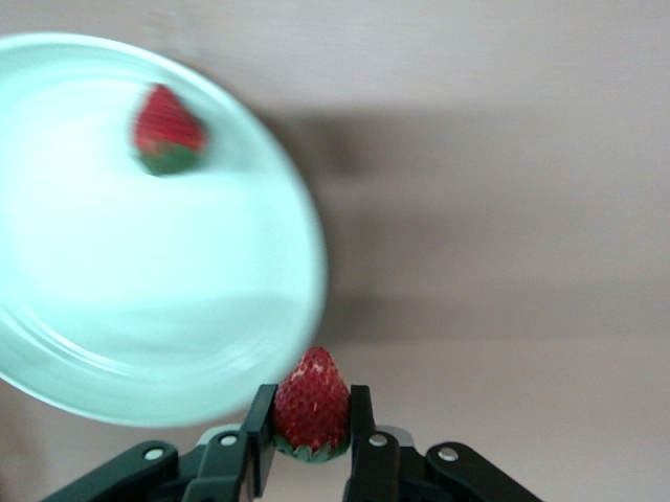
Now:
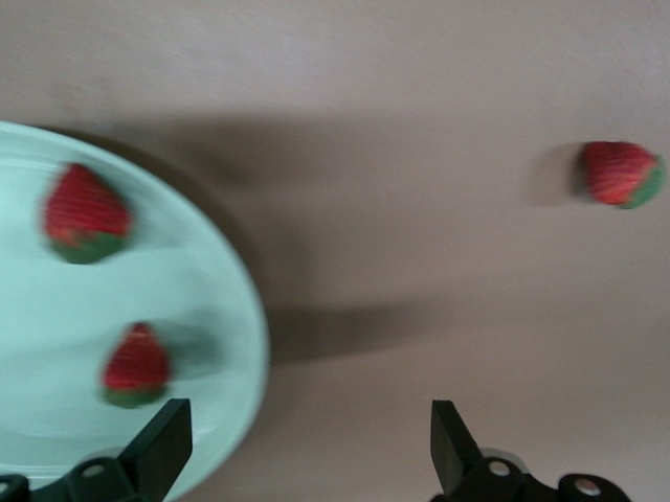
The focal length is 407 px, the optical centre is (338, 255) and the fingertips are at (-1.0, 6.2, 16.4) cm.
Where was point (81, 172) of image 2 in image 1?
[163, 91]
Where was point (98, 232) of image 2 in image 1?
[175, 144]
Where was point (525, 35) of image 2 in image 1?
out of view
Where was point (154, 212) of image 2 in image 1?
[227, 136]
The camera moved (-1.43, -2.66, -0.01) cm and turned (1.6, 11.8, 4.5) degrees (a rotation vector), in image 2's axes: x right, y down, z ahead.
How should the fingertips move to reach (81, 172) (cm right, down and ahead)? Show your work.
Match in image 1: (163, 91)
Lens distortion: small
Corrected for the turn = (163, 91) rotated by (-1.6, -11.8, -4.5) degrees = (41, 104)
Disparity in y = 104 - 172 = -68 px
Pixels from centre = 104 - 255 = -151 px
Depth = (focal length × move down - pixels from centre × move ahead) / disparity = (407 × (-2.66) - (-151) × (-0.01)) / (-68) = (-1082.62 - 1.51) / (-68) = -1084.13 / (-68) = 15.9 cm
Right of the camera ≈ -10.2 cm
Down from the camera ≈ -3.3 cm
Offset = (right, down, depth) - fingertips = (-10.2, -3.3, 15.9) - (-1.0, 6.2, 16.4) = (-9.2, -9.5, -0.5) cm
Between the fingers? no
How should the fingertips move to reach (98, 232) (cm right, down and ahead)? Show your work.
Match in image 1: (175, 144)
Lens distortion: small
Corrected for the turn = (175, 144) rotated by (-1.6, -11.8, -4.5) degrees = (60, 162)
Disparity in y = 162 - 232 = -70 px
Pixels from centre = 162 - 255 = -93 px
Depth = (focal length × move down - pixels from centre × move ahead) / disparity = (407 × (-2.66) - (-93) × (-0.01)) / (-70) = (-1082.62 - 0.93) / (-70) = -1083.55 / (-70) = 15.5 cm
Right of the camera = (x - centre x) × depth / focal length = (98 - 338) × 15.5 / 407 = -9.1 cm
Down from the camera = (y - centre y) × depth / focal length = (232 - 255) × 15.5 / 407 = -0.9 cm
Offset = (right, down, depth) - fingertips = (-9.1, -0.9, 15.5) - (-1.0, 6.2, 16.4) = (-8.1, -7.1, -0.9) cm
Between the fingers? no
